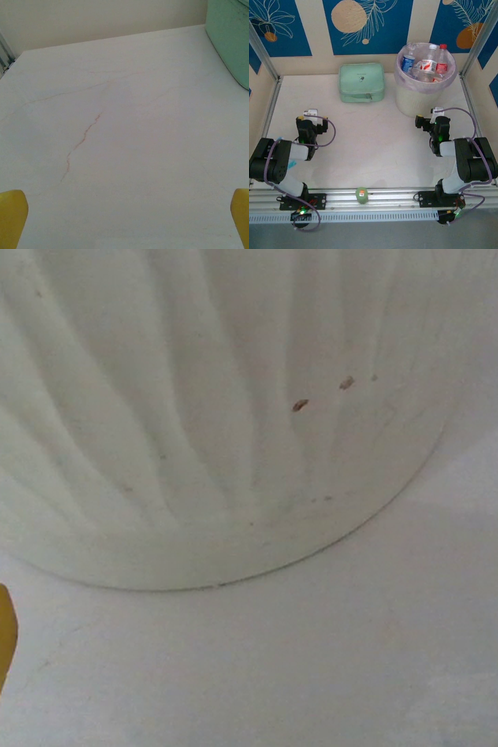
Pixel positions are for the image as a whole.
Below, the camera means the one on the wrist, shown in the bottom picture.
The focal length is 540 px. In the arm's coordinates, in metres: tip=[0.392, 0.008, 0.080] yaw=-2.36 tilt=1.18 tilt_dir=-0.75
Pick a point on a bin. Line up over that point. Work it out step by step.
Bin: at (193, 326)
Spot straight below the gripper: (301, 705)
Offset right in the image ~ -0.010 m
Offset up in the image ~ 0.032 m
Image right, in the arm's axes = (cos(yaw), sin(yaw)) = (cos(-2.36), sin(-2.36)) = (-0.710, -0.704)
Image up, in the arm's axes = (-sin(yaw), cos(yaw)) = (0.704, -0.710)
Move = offset right * image right + offset up * image up = -0.010 * (-0.710, -0.704) + 0.032 * (0.704, -0.710) = (0.030, -0.016) m
New position = tip + move = (0.392, 0.008) + (0.030, -0.016) = (0.422, -0.008) m
Length of the move = sqrt(0.030**2 + (-0.016)**2) = 0.034 m
Already lined up (within 0.02 m)? 0.034 >= 0.02, so no
